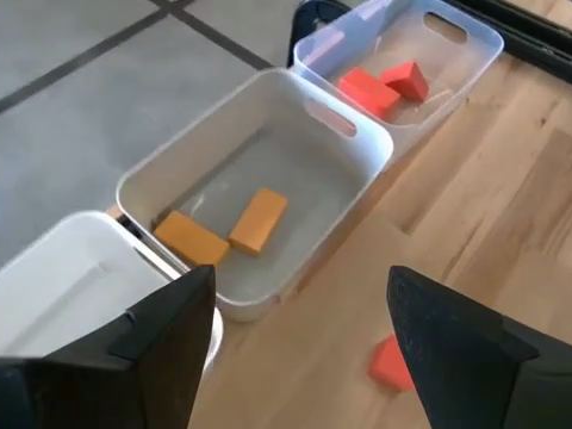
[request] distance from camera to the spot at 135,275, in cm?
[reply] 32.2 centimeters
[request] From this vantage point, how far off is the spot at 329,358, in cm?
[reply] 30.9 centimeters
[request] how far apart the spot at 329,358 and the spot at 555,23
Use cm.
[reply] 55.7 centimeters
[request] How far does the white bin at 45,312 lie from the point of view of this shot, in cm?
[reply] 29.5 centimeters
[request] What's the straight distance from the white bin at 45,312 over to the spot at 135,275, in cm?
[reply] 7.2 centimeters
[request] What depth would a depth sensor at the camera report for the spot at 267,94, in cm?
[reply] 36.5 centimeters
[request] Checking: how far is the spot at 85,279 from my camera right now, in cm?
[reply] 31.1 centimeters
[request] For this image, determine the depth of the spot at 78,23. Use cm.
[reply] 184.8 centimeters
